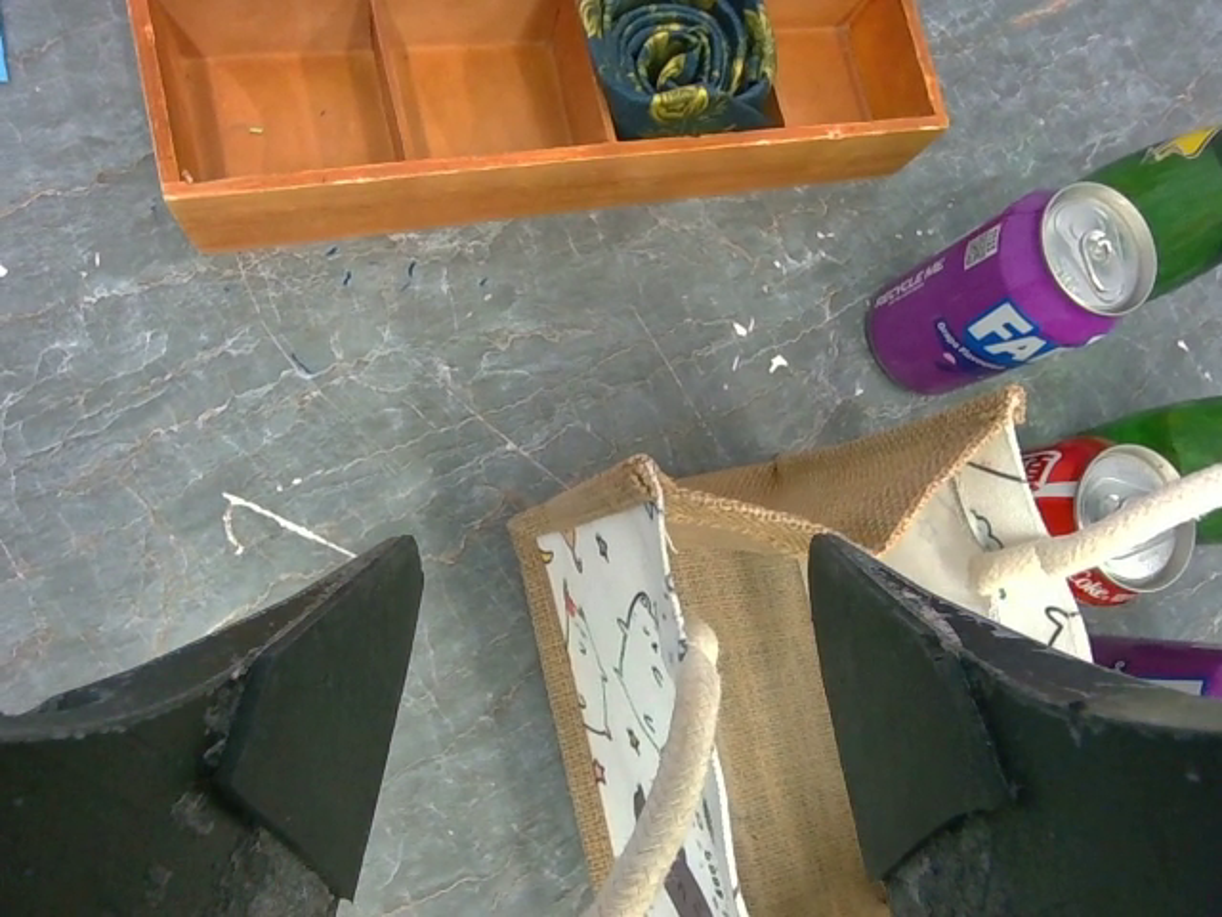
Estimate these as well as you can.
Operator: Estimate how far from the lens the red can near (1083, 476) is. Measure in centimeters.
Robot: 26.5
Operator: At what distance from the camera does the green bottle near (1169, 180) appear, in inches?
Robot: 12.1
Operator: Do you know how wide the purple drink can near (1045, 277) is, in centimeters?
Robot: 5.8
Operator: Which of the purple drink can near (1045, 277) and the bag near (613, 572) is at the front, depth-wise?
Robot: bag
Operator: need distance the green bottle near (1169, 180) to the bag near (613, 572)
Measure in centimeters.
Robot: 28.7
